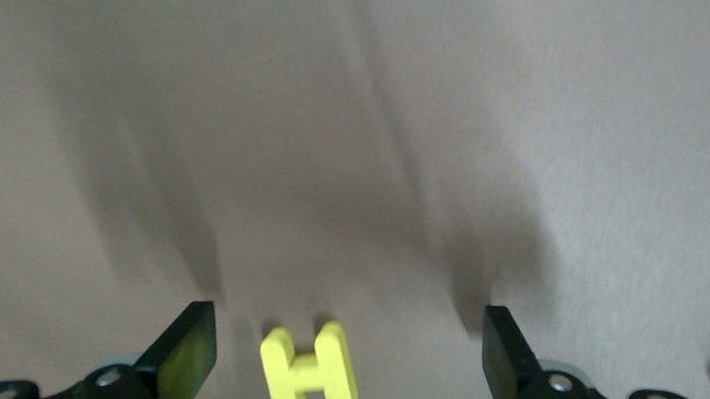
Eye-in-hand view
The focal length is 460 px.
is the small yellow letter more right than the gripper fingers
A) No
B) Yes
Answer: A)
